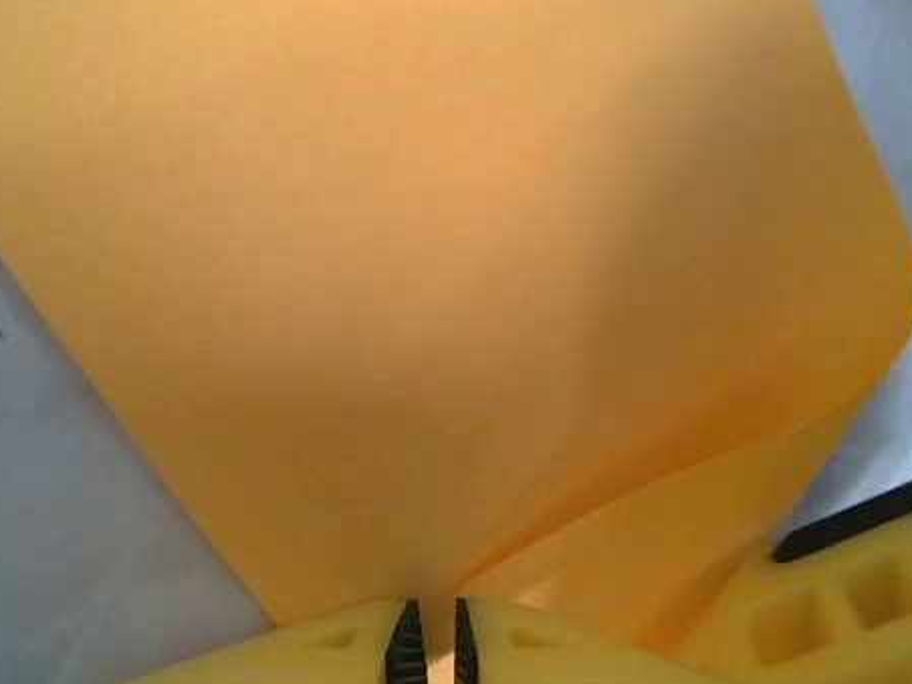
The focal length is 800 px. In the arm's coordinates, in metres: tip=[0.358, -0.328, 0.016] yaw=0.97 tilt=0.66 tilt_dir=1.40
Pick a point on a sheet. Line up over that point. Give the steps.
Sheet: pixel (400, 198)
Going straight down, the gripper lands at: (431, 633)
Error right in the image ≈ -0.005 m
Error up in the image ≈ 0.050 m
Image right, in the arm's axes = (cos(yaw), sin(yaw)) = (cos(0.97), sin(0.97)) = (0.565, 0.825)
Image up, in the arm's axes = (-sin(yaw), cos(yaw)) = (-0.825, 0.565)
Move = error right × image right + error up × image up = -0.005 × (0.565, 0.825) + 0.050 × (-0.825, 0.565) = (-0.044, 0.024) m
Goal = tip + move = (0.358, -0.328) + (-0.044, 0.024) = (0.314, -0.304) m
Length of the move = √((-0.044)² + 0.024²) = 0.050 m
Already lined up (within 0.02 m)? 0.050 ≥ 0.02, so no
